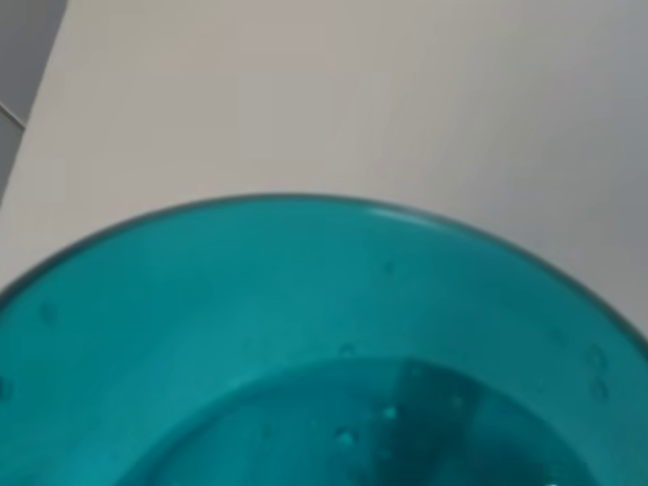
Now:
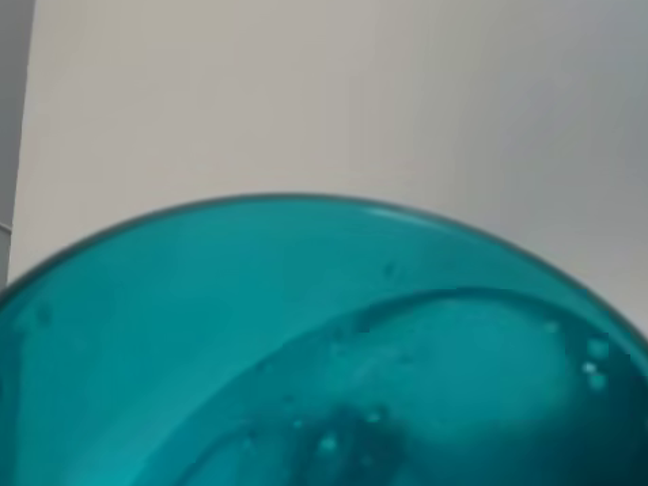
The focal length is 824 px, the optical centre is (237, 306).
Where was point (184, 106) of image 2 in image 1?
[244, 41]
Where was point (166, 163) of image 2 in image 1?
[212, 93]
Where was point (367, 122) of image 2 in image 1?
[439, 99]
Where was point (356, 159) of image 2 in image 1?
[419, 132]
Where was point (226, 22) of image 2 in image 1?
out of view
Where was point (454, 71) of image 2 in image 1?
[543, 68]
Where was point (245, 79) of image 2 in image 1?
[316, 28]
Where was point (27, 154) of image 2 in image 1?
[63, 52]
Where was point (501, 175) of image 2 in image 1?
[571, 181]
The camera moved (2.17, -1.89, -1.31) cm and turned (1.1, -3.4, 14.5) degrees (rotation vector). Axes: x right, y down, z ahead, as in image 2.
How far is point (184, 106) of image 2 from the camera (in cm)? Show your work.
Same point in image 1: (244, 41)
Lens distortion: small
With the camera's turn undone = (244, 41) rotated by (-1.1, 3.4, -14.5) degrees = (228, 59)
Disparity in y = 59 - 106 = -47 px
Pixels from centre = 59 - 306 = -247 px
Depth = (focal length * move down - pixels from centre * move ahead) / disparity = (824 * (-1.89) - (-247) * (-1.31)) / (-47) = (-1557.36 - 323.57) / (-47) = -1880.93 / (-47) = 40.0 cm
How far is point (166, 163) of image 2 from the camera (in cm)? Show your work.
Same point in image 1: (212, 93)
Lens distortion: small
With the camera's turn undone = (212, 93) rotated by (-1.1, 3.4, -14.5) degrees = (210, 117)
Disparity in y = 117 - 163 = -46 px
Pixels from centre = 117 - 306 = -189 px
Depth = (focal length * move down - pixels from centre * move ahead) / disparity = (824 * (-1.89) - (-189) * (-1.31)) / (-46) = (-1557.36 - 247.59) / (-46) = -1804.95 / (-46) = 39.2 cm
